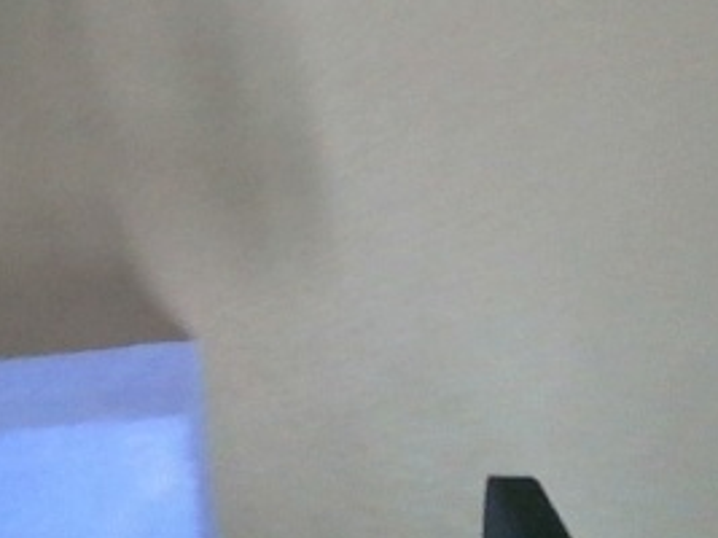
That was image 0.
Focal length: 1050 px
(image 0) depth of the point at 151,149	9.4 inches
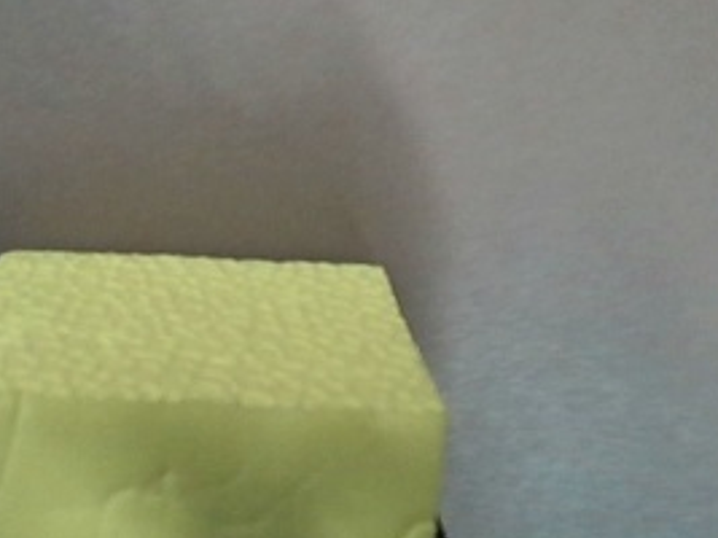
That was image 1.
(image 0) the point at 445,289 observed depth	10.1 inches
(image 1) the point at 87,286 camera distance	5.7 inches
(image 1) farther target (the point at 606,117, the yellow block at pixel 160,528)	the point at 606,117
